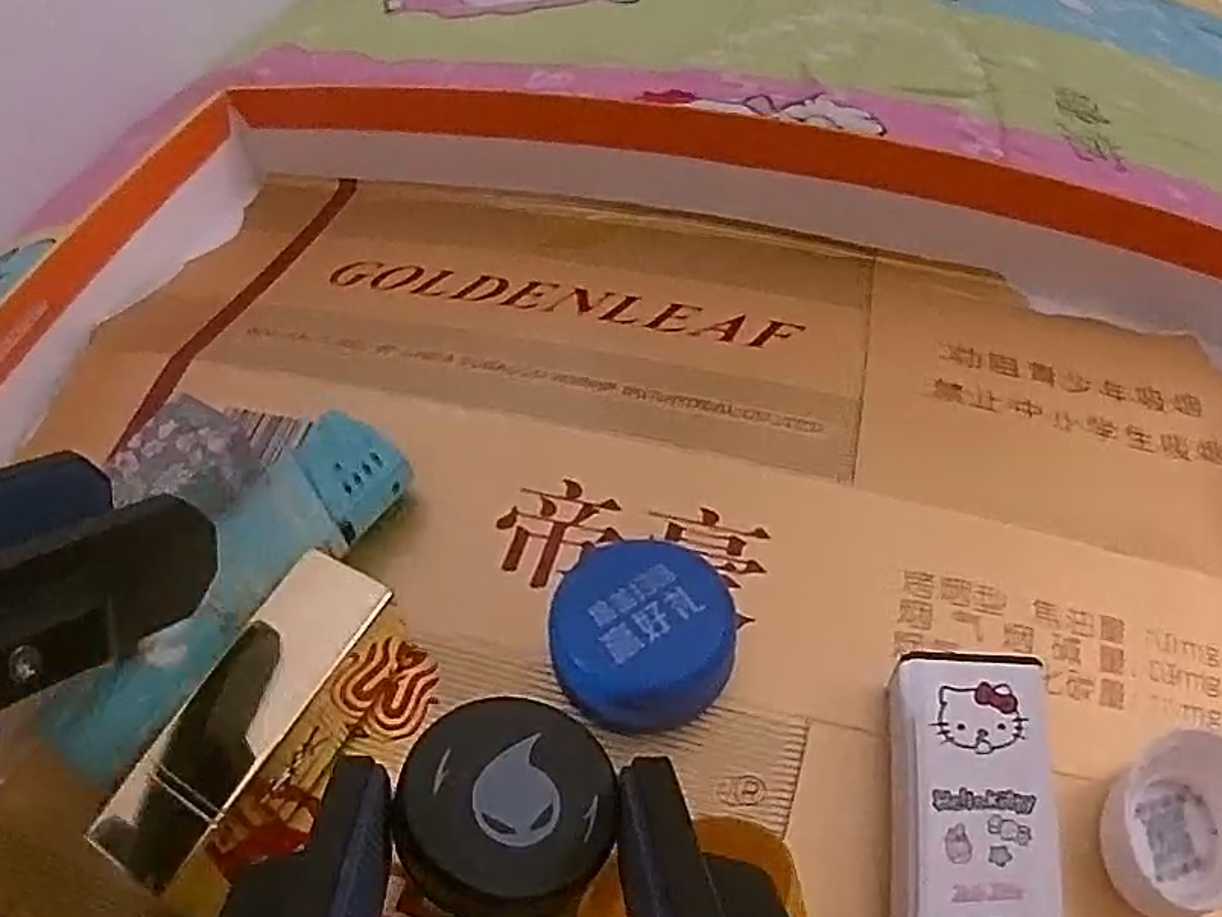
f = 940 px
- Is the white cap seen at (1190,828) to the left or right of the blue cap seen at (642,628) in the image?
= right
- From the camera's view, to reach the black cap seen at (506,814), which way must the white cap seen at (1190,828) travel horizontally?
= left
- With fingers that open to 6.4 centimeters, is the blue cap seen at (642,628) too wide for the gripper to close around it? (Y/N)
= N
